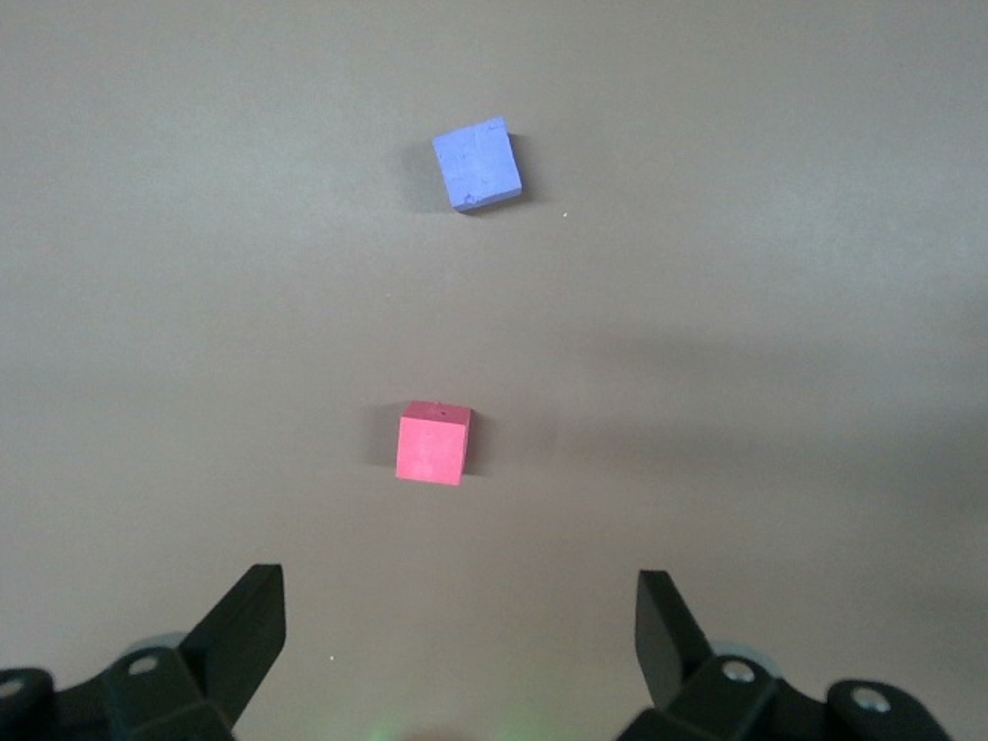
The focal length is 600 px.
Q: Grasp planning: width of the pinkish-red cube at column 434, row 431 in centimetres? Say it as you would aloud.
A: six centimetres
Q: Quick check: the purple-blue cube at column 474, row 155 wider than 10 centimetres? (Y/N)
A: N
Q: the depth at the pinkish-red cube at column 434, row 431 in centimetres? Say it as you would aloud.
A: fifty-four centimetres
